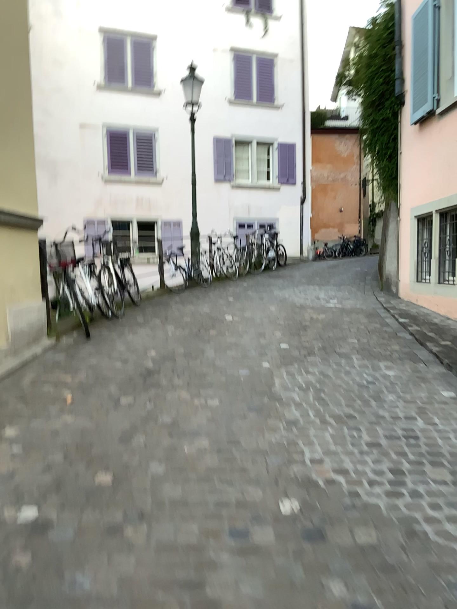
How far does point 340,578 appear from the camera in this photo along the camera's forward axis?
72.3 inches

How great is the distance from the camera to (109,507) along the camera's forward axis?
224 cm

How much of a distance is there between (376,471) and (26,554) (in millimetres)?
1654

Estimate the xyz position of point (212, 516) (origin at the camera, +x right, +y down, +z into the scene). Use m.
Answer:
(-0.07, 0.95, 2.20)

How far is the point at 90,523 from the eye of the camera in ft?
6.95

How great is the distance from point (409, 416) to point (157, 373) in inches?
74.0

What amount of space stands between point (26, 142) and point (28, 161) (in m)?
0.17

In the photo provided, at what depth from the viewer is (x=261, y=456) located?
107 inches

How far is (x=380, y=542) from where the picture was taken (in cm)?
203

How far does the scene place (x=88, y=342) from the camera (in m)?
4.79

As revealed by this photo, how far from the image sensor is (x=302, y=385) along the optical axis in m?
3.79

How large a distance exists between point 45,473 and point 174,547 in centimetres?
87

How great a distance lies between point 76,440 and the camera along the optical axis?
9.37 ft

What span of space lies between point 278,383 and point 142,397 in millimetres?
1027

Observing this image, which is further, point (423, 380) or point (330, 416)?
point (423, 380)

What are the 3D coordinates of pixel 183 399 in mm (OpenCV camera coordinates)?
(-303, 697, 3473)

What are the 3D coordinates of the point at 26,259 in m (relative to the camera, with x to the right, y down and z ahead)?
(-1.84, -0.35, 4.64)

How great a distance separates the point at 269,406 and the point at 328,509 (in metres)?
1.16

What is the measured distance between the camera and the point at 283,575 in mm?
1850
